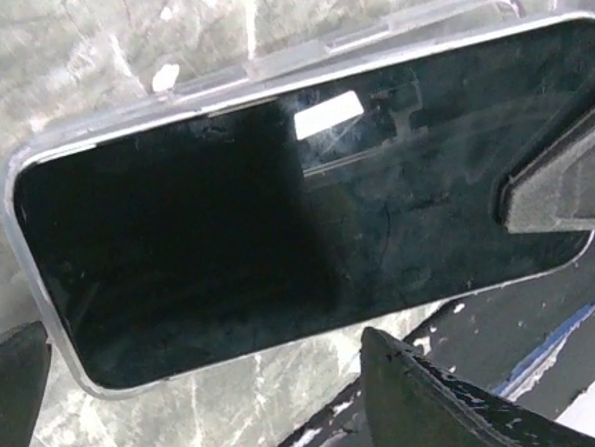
- Check the length of the black phone. No need to be exact.
- around 130 mm
